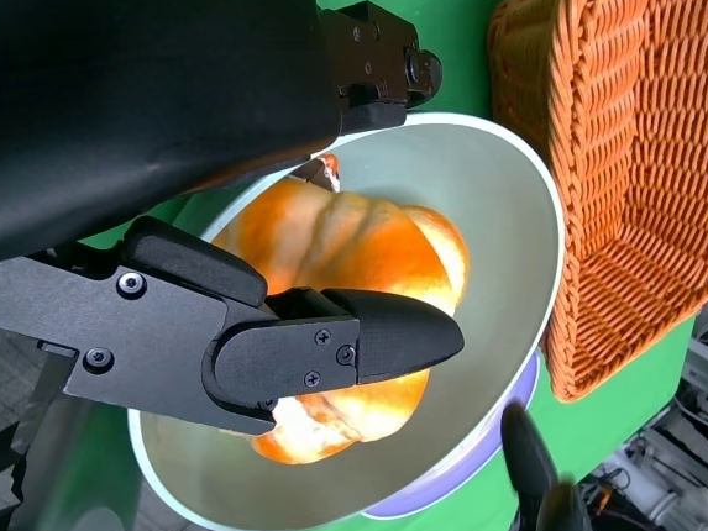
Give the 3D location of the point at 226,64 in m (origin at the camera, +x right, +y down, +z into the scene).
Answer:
(-0.021, -0.033, 0.081)

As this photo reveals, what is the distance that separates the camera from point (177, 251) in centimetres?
10.5

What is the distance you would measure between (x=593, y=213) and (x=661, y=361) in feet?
1.21

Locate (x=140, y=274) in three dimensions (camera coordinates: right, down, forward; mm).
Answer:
(-44, 2, 99)

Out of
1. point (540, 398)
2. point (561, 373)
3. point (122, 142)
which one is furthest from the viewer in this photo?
point (540, 398)

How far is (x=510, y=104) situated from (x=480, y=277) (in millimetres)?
96

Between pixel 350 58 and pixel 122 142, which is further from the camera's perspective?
pixel 350 58

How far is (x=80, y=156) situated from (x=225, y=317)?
5.2 cm

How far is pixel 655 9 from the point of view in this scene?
0.31 meters

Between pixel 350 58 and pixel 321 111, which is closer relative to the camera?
pixel 321 111

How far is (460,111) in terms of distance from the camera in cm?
28.5

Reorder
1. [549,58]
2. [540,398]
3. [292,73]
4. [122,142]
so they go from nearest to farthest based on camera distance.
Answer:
[122,142] < [292,73] < [549,58] < [540,398]

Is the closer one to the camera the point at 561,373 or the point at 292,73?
the point at 292,73

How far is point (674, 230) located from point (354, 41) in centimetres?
36.4

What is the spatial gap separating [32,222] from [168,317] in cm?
4.0

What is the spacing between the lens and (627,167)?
1.229 feet

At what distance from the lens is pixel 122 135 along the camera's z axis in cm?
7.0

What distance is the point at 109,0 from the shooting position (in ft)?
0.23

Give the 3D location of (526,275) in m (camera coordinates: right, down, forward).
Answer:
(0.089, 0.005, 0.249)

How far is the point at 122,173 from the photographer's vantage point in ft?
0.23

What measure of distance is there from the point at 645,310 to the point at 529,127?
217mm

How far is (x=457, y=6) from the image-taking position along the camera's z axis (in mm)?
253

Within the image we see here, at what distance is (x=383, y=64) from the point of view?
0.14 metres
